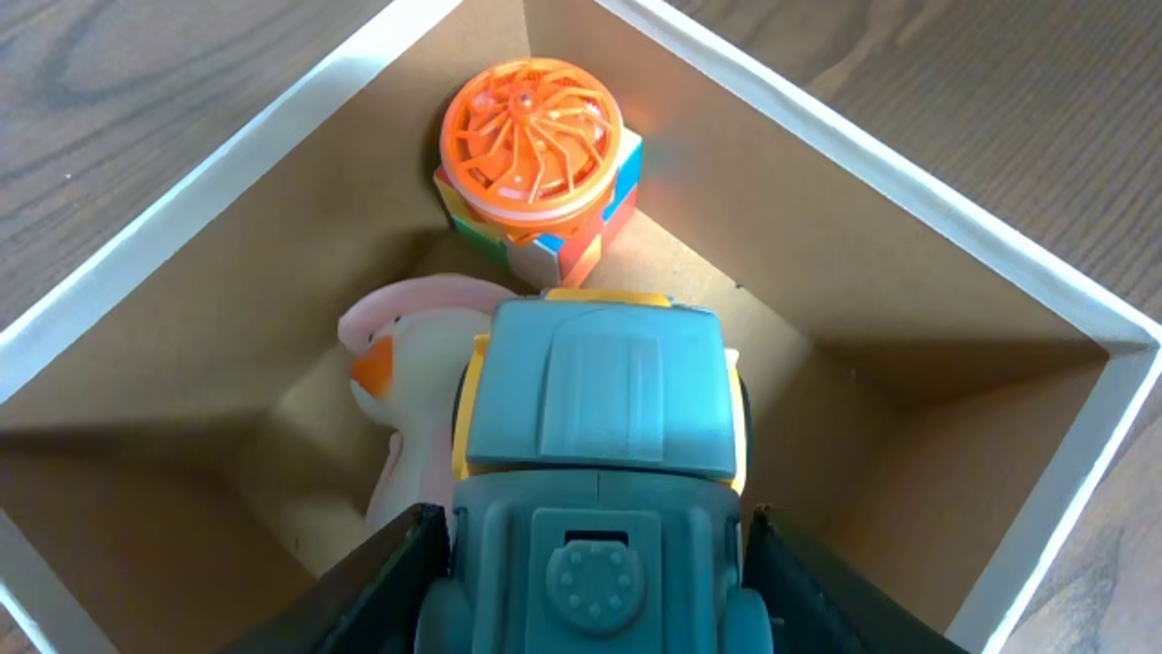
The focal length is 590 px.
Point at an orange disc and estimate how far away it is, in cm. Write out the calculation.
Location: (531, 137)
Edges: (469, 202), (600, 84)
Span in the image = √((600 - 469)² + (202 - 84)²) = 176 px
Real span ≈ 4.9 cm
Depth = focal length · real span / span in the image = 590 · 4.9 / 176 = 16.4 cm
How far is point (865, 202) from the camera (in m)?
0.140
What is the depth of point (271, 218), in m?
0.151
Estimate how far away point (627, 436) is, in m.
0.080
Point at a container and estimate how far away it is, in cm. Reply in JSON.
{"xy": [950, 366], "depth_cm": 16.8}
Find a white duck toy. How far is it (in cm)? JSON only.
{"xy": [409, 327], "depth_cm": 16.4}
